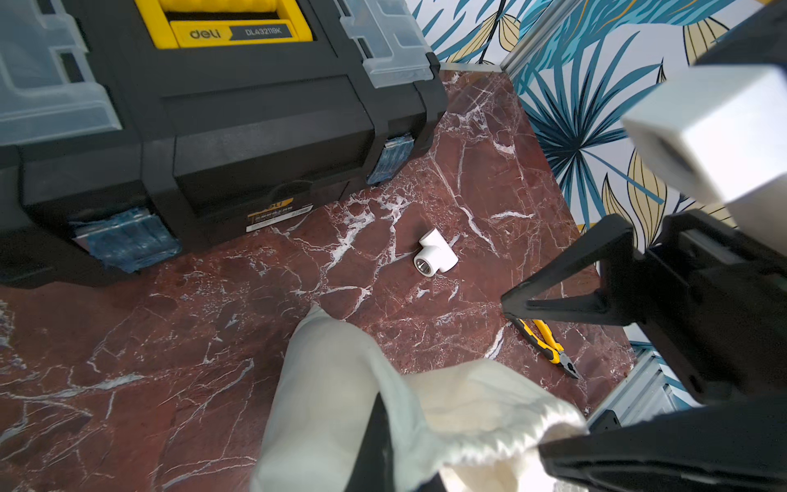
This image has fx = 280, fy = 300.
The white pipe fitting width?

about 60 mm

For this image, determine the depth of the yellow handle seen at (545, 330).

about 502 mm

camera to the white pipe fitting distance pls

about 419 mm

